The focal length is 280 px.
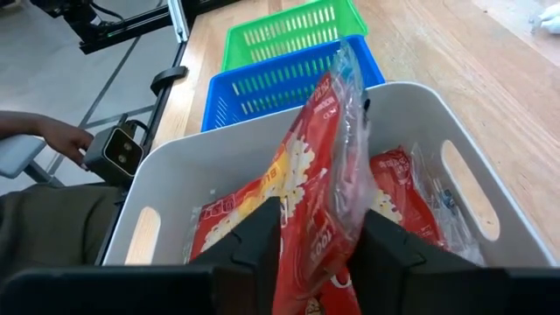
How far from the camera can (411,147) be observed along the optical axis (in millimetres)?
190

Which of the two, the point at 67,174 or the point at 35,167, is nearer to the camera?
the point at 35,167

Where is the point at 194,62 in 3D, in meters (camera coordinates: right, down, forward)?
(-0.142, -0.159, 0.463)

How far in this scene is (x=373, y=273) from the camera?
0.245 ft

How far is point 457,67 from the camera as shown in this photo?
28.4 centimetres

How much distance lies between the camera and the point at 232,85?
29.5 cm

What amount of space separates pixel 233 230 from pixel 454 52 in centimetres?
32.7

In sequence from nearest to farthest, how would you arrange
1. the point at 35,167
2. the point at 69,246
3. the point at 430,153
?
the point at 430,153 → the point at 69,246 → the point at 35,167

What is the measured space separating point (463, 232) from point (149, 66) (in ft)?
9.530

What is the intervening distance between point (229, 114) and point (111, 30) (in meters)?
0.532

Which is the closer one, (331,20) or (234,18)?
(331,20)

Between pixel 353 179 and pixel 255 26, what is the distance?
337 millimetres

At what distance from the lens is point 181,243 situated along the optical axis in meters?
0.204

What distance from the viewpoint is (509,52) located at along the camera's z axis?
0.277m

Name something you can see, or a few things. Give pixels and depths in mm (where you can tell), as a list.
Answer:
- white bin [490, 192]: 123 mm
- red food packet [328, 131]

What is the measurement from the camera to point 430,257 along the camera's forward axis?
6.1 centimetres

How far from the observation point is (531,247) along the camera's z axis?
103mm

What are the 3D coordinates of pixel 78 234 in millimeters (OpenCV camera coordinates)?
(-382, 140, 528)
